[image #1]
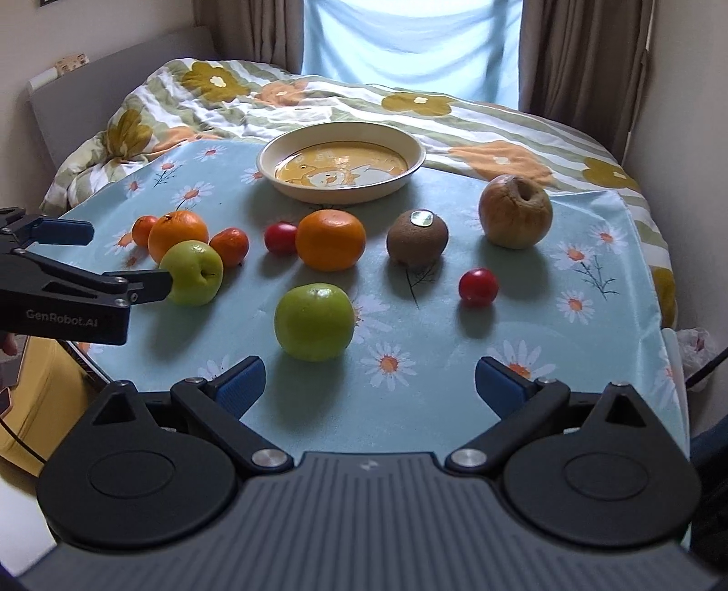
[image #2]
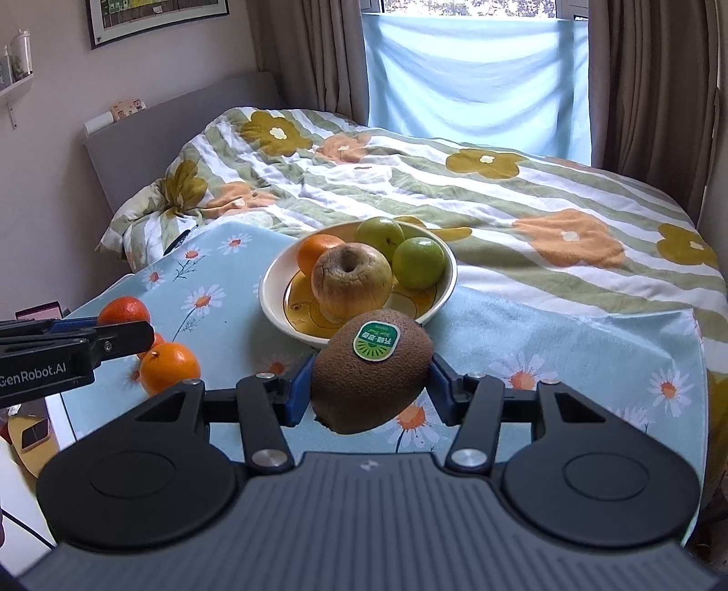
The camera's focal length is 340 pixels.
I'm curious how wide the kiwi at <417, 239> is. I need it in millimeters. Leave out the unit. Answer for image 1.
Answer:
47
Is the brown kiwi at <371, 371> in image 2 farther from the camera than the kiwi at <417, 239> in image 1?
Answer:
No
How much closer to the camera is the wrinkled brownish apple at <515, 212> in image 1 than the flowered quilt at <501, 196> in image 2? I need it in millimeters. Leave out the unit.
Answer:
602
